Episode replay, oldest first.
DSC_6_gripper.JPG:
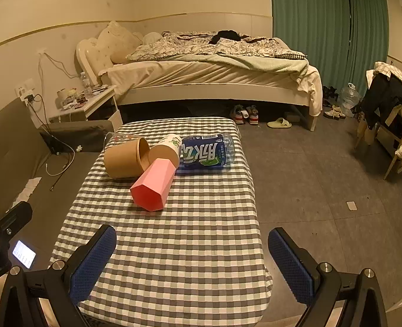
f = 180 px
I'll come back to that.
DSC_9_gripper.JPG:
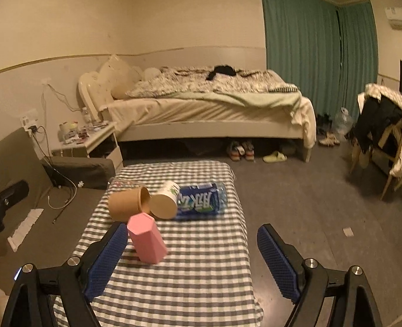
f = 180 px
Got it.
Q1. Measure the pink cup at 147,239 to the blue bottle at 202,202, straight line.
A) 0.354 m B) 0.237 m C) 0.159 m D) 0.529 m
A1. C

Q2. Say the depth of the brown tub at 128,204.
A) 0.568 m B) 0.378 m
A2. B

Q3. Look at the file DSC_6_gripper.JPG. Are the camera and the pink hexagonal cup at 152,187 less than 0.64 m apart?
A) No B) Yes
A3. B

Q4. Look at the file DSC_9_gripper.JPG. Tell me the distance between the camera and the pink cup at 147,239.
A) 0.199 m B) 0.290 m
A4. B

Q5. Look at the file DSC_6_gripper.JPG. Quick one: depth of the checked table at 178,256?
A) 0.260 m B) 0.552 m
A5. A

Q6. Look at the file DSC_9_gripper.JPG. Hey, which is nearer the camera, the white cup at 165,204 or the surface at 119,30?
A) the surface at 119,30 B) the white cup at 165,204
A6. B

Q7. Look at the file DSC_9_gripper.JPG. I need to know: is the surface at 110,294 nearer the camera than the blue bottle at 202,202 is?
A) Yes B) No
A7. A

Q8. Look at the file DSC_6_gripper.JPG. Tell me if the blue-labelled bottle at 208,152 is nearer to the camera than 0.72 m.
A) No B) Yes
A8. B

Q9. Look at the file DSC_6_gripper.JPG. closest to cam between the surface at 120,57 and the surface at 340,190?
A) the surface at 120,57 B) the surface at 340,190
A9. B

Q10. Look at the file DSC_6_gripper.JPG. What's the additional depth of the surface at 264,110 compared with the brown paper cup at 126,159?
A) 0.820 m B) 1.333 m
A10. B

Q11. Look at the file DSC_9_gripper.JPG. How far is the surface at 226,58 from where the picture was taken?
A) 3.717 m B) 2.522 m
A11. B

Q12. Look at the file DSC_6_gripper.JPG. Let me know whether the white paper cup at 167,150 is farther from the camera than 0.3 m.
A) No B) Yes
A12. B

